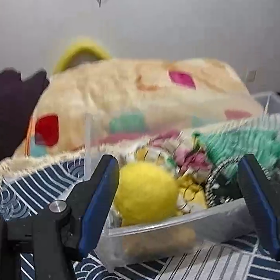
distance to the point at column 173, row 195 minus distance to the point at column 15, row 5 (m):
-1.009
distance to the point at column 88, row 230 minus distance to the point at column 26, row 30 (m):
-1.206
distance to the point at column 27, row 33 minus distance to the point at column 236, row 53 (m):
-0.343
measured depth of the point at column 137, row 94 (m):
0.687
